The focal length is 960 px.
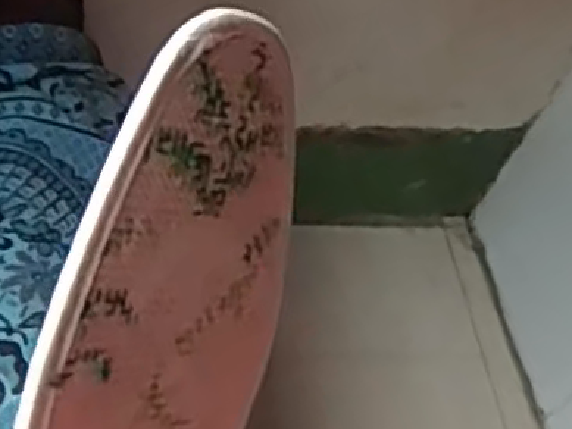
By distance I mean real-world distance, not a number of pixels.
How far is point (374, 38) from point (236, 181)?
35.45 inches

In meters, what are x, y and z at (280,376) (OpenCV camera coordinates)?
(-0.011, 0.204, 1.245)

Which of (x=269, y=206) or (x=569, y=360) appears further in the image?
(x=569, y=360)

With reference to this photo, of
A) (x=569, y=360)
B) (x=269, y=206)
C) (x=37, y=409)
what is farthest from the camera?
(x=569, y=360)

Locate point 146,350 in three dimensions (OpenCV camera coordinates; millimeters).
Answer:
(-31, 30, 211)

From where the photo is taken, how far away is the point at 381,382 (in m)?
1.248

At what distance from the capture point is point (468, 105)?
1.205 meters

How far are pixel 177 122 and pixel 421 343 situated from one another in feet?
3.656

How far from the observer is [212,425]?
0.241 metres

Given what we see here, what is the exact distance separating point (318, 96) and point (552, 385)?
0.464m

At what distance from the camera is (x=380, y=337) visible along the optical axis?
4.190ft

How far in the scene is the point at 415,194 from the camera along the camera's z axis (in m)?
1.345

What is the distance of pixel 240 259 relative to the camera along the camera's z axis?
231 mm

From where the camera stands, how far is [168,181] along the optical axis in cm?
20.4

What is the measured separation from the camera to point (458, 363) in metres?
1.274

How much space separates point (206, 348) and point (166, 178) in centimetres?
4.8

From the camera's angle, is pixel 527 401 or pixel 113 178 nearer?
pixel 113 178

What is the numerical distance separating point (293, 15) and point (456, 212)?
1.602 ft

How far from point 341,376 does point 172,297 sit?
1.058 metres

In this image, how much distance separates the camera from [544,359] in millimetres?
1283

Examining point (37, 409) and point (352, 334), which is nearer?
point (37, 409)

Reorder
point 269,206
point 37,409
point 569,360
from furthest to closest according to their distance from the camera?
point 569,360 > point 269,206 > point 37,409

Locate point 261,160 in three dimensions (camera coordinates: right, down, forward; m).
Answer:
(-0.006, -0.013, 0.228)
